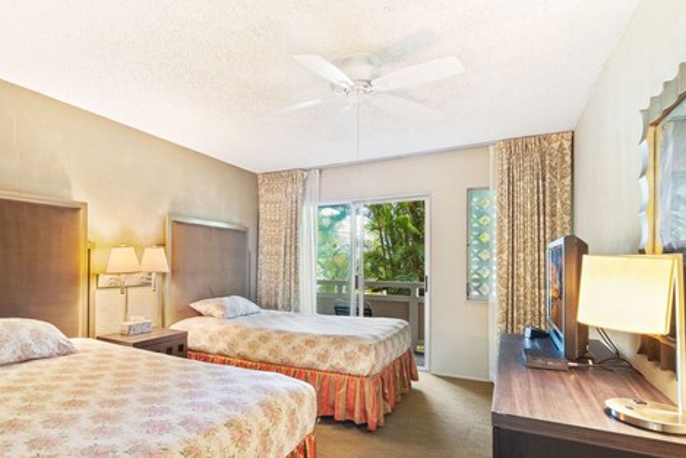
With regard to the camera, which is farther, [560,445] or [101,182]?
[101,182]

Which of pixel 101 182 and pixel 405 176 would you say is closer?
pixel 101 182

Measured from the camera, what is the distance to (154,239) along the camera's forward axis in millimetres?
3778

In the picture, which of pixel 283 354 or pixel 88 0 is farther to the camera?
pixel 283 354

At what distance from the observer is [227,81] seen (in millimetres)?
2797

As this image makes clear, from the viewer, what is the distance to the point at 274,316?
4.30 m

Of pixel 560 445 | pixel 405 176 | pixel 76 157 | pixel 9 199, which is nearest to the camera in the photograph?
pixel 560 445

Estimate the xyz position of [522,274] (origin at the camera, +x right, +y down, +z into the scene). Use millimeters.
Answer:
(1824, 486, 4266)

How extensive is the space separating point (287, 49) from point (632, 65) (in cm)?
183

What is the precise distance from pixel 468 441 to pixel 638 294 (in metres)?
2.14

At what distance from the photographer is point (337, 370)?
3.14 meters

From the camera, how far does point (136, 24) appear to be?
2.10 m

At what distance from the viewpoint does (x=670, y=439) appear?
111 centimetres

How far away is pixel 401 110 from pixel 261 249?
113 inches

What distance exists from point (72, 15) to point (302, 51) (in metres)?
1.26

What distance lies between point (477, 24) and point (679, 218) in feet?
4.57

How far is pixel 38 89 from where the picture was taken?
9.14 ft

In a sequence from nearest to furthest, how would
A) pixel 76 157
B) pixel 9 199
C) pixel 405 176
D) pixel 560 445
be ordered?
1. pixel 560 445
2. pixel 9 199
3. pixel 76 157
4. pixel 405 176

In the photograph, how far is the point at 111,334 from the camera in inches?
123

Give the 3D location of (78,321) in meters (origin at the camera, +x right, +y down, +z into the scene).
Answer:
(-2.18, 0.75, 2.93)

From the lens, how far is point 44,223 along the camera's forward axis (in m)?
2.74

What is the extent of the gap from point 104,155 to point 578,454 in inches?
148

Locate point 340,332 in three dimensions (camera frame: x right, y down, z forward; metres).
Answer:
(-0.04, 0.91, 3.38)
